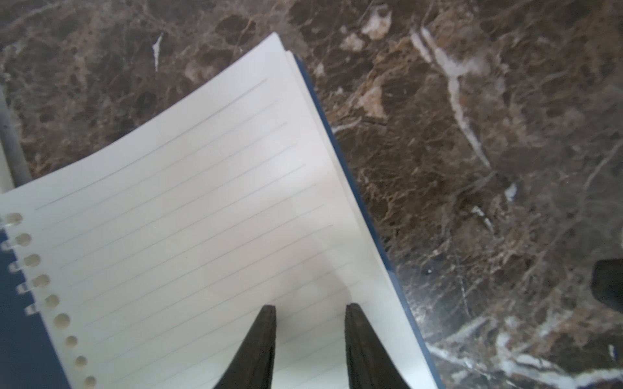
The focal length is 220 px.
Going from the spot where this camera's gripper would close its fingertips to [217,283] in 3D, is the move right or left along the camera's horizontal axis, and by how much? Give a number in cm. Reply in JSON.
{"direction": "left", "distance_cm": 4.2}

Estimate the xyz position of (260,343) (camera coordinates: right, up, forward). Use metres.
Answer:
(-0.016, -0.047, 0.073)

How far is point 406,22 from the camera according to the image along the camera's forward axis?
0.344 ft

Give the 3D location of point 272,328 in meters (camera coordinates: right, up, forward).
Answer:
(-0.015, -0.051, 0.088)

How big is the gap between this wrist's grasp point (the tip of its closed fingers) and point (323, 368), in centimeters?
2.5

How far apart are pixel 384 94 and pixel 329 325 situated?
104mm

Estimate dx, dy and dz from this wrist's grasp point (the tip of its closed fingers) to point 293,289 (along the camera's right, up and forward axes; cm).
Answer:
(-0.7, 1.0, 0.4)

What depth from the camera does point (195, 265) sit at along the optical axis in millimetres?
101

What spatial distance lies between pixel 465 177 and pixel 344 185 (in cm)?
5.7

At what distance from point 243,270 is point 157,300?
0.043 metres

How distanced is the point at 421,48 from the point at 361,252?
9.5cm

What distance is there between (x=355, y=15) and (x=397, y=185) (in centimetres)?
8.0

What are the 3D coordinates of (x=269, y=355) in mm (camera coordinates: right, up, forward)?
(-15, -58, 83)

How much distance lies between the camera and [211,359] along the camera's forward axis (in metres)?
0.101

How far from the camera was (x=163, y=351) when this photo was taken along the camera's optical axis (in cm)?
10.2

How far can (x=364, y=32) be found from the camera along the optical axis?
10.6 centimetres

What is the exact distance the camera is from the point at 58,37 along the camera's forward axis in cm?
11.1

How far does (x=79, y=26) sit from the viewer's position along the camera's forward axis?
111mm

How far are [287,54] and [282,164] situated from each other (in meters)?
0.051

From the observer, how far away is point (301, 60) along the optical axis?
10.7 centimetres

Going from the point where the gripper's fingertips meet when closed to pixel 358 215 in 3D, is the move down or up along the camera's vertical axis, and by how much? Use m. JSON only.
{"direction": "up", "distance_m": 0.041}

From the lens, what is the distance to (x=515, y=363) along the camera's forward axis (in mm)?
100
